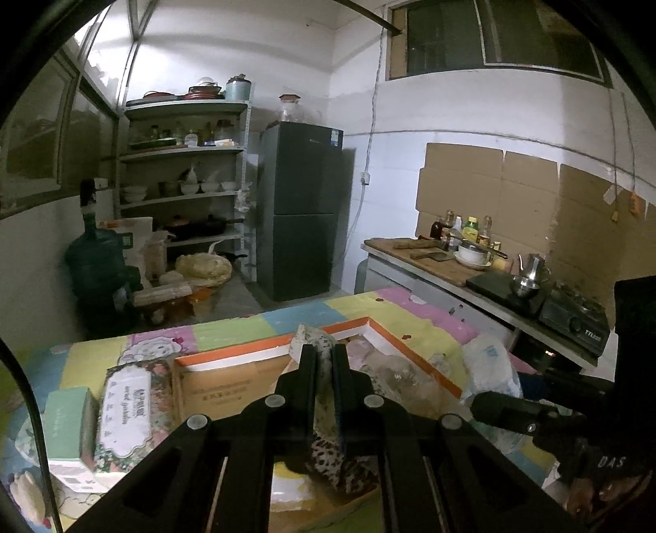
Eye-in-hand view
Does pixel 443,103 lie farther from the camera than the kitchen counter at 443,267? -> Yep.
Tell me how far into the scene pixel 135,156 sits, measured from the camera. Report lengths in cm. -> 119.9 cm.
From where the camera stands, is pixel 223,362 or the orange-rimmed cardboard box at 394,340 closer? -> Pixel 223,362.
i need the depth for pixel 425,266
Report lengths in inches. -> 38.7 in.
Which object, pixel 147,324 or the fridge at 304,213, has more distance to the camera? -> The fridge at 304,213.
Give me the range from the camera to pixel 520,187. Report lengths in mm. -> 950 mm.
